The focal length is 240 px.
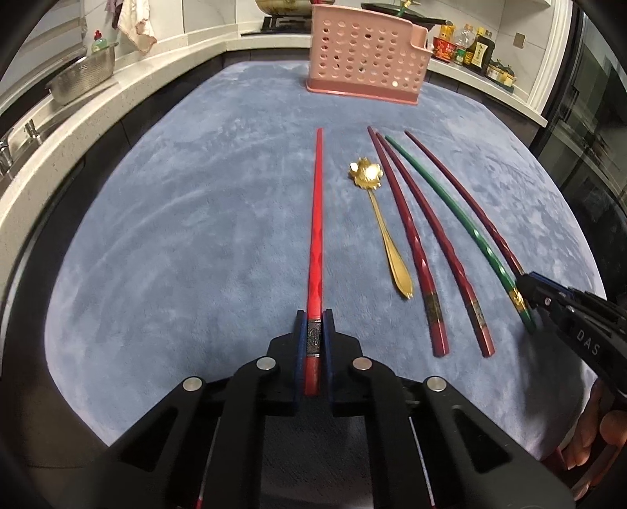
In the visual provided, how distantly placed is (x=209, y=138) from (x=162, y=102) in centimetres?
27.6

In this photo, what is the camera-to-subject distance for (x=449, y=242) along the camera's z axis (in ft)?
0.518

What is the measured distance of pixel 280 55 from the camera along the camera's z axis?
0.553 meters

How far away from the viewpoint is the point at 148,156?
0.205 meters

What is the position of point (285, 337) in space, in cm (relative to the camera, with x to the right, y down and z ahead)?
(-1.2, 3.5, 9.7)

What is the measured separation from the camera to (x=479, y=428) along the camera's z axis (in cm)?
4.1

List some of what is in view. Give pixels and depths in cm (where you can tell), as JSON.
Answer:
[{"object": "blue cloth", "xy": [195, 219], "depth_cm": 16.0}, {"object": "pink holder", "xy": [364, 54], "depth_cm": 24.9}, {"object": "bright red chopstick", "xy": [316, 234], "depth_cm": 15.8}, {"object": "metal colander", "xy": [84, 74]}, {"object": "green chopstick", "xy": [458, 210], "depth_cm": 18.0}, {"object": "gold spoon", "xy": [382, 223], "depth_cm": 16.8}]

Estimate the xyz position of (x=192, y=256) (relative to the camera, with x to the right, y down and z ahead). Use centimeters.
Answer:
(-7.9, 0.2, 14.4)

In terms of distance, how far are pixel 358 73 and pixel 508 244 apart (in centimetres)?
29.8

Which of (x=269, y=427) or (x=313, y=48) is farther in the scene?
(x=313, y=48)

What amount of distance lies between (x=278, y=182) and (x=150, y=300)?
129 mm

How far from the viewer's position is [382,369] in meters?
0.072

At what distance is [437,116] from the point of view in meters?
0.306

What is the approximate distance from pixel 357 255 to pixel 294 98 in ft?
0.857

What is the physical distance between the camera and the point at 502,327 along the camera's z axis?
12.6 centimetres

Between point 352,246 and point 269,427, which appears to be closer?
point 269,427

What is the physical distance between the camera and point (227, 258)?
0.145m

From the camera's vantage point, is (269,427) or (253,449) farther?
(269,427)
